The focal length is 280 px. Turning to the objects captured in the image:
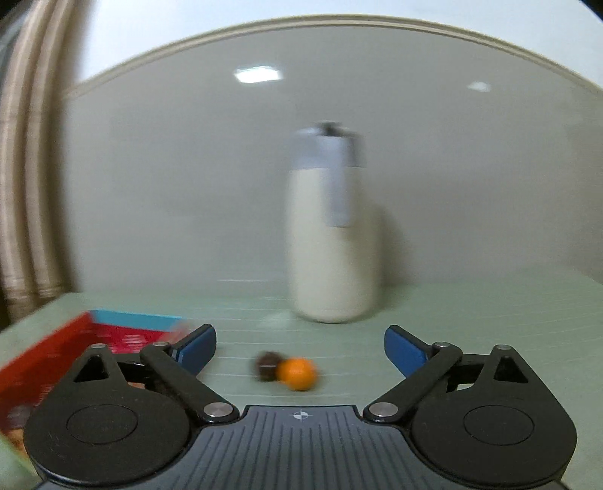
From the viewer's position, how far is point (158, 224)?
1.711ft

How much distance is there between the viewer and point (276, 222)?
503 millimetres

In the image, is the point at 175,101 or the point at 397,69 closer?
the point at 397,69

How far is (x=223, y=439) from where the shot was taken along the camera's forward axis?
4.7 cm

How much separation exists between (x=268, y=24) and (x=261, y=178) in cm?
33.0

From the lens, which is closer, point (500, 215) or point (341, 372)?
point (341, 372)

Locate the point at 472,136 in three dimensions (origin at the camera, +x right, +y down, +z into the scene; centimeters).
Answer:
(33.6, -23.6, 43.5)

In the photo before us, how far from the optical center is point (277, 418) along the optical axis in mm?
55

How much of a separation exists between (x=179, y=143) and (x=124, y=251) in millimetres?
265

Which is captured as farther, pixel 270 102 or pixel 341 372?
pixel 270 102

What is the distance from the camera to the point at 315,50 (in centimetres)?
42.5

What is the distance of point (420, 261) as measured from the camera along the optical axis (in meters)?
0.49

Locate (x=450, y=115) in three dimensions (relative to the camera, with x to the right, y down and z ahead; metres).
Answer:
(0.286, -0.270, 0.431)

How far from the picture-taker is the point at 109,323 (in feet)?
0.98

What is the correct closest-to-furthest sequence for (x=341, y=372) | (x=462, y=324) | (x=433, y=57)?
(x=341, y=372) → (x=462, y=324) → (x=433, y=57)

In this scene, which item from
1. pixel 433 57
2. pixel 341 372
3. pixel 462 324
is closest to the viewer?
pixel 341 372

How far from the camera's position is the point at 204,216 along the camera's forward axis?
0.51m

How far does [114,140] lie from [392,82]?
0.59m

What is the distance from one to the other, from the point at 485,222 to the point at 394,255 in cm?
20.9

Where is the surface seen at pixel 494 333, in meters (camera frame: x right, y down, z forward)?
(0.243, 0.093, 0.282)

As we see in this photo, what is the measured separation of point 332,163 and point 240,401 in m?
0.26

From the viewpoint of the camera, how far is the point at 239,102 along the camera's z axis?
459mm

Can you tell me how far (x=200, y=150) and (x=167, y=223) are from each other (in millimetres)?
160
